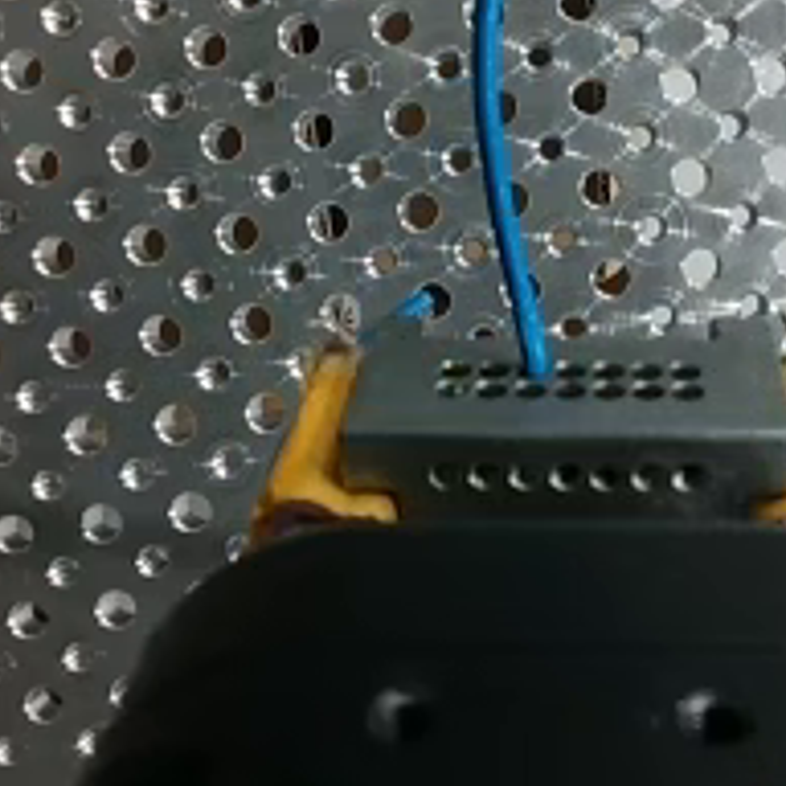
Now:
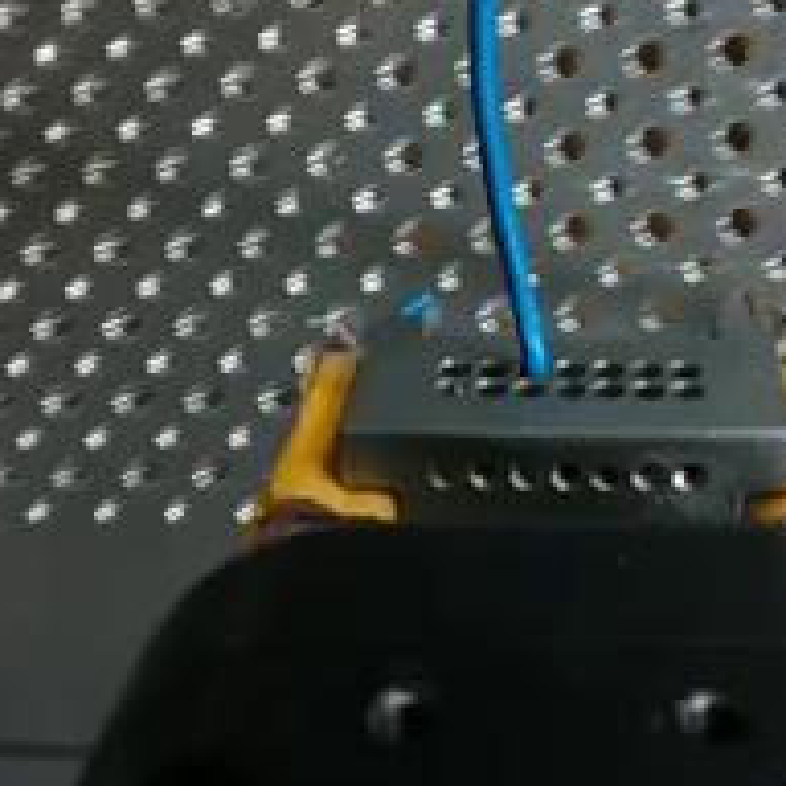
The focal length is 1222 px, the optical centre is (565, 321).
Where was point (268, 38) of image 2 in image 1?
out of view
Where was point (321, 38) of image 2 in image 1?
out of view
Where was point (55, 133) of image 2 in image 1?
out of view
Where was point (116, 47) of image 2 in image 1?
out of view
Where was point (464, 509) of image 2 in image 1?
on the gripper
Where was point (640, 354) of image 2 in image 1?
on the gripper
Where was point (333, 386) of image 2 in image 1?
on the gripper
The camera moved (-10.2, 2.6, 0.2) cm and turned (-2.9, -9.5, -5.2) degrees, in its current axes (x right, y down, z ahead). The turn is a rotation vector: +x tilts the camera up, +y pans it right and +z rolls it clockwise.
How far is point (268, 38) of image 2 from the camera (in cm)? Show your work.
Same point in image 1: out of view, so can't triangulate
Estimated depth ≈ 30.2 cm
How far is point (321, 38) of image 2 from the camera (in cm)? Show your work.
Same point in image 1: out of view, so can't triangulate
Estimated depth ≈ 29.7 cm
